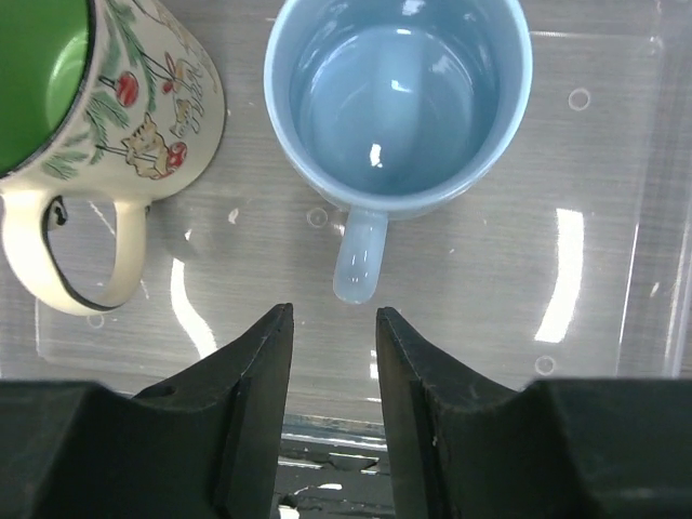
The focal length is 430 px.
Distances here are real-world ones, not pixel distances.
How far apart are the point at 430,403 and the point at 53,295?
6.19 inches

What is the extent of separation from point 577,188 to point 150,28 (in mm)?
213

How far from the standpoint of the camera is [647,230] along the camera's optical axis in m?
0.22

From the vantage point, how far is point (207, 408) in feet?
0.19

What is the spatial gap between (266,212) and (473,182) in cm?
12.8

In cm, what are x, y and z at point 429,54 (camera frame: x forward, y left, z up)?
(18.4, -3.9, 9.1)

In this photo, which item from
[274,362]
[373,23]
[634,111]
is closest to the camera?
[274,362]

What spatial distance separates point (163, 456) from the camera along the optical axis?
0.05 metres

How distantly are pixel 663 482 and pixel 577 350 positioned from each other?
0.23 m

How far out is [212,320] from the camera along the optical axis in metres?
0.25

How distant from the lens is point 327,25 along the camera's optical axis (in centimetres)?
17.0

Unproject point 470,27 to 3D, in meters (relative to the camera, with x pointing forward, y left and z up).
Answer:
(0.155, -0.048, 0.087)

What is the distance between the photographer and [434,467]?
0.06m

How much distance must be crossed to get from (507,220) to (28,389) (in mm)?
228

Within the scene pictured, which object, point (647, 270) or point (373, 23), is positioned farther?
point (647, 270)

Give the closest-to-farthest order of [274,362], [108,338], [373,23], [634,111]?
[274,362] < [373,23] < [634,111] < [108,338]

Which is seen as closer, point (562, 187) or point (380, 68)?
point (380, 68)

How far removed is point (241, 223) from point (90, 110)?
112 millimetres

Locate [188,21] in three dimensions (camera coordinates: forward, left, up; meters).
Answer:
(0.229, 0.083, 0.133)

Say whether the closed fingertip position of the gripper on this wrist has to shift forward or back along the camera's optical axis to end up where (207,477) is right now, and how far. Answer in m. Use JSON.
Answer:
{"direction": "back", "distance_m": 0.088}

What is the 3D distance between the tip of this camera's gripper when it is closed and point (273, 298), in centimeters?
10.3

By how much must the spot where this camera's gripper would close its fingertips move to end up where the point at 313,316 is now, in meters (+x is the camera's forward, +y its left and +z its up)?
(0.096, 0.014, -0.012)

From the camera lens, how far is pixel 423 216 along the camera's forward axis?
0.762ft

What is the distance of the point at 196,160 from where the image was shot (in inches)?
8.70

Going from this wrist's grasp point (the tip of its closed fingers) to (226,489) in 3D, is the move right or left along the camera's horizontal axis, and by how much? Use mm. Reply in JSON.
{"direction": "left", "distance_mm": 17}

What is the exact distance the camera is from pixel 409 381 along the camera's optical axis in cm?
8.1

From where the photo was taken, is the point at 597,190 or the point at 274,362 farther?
the point at 597,190
